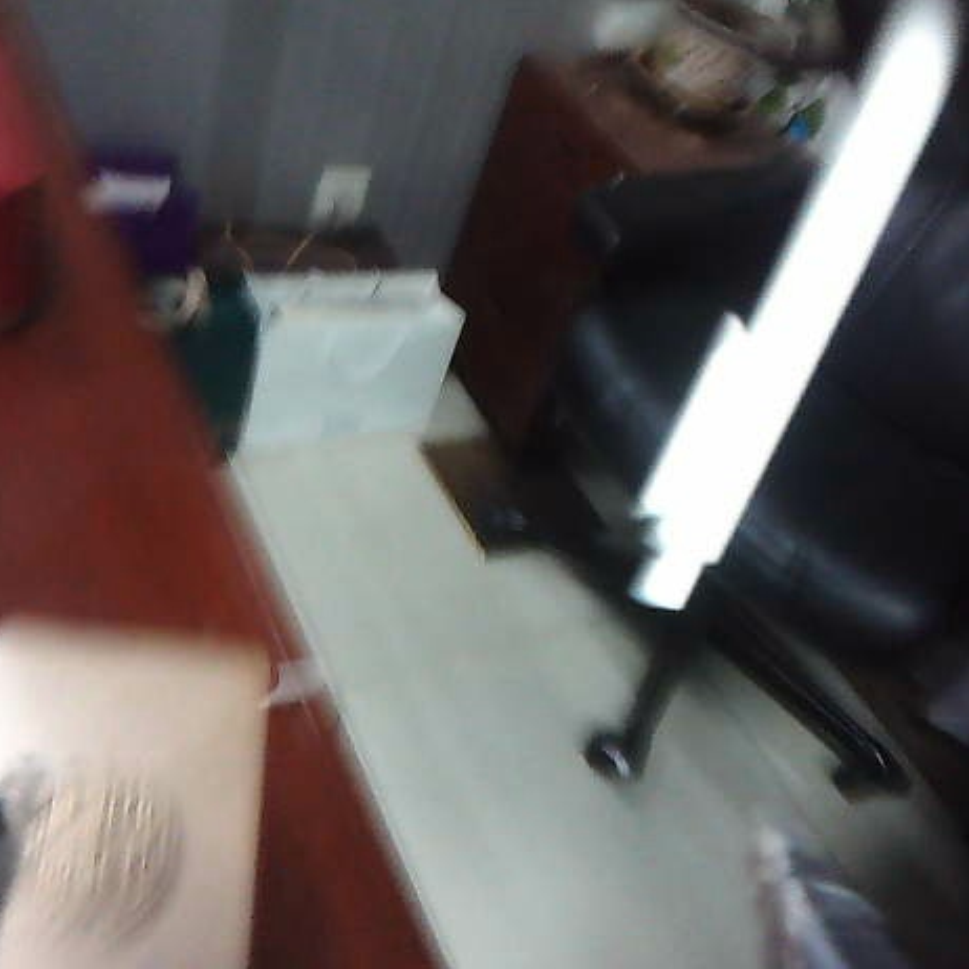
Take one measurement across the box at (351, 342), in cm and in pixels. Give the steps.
Real size ≈ 27.1 cm
Edge pixels: (350, 274), (353, 433)
Size in the image = sqrt((353 - 350)^2 + (433 - 274)^2) = 159 px
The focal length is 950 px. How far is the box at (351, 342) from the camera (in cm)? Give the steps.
Distance from the camera = focal length * real size / size in the image = 950 * 27.1 / 159 = 161.9 cm
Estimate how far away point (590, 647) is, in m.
1.489
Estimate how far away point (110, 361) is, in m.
0.549
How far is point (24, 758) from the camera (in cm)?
28.4
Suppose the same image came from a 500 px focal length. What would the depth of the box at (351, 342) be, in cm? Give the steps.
Distance from the camera = focal length * real size / size in the image = 500 * 27.1 / 159 = 85.2 cm
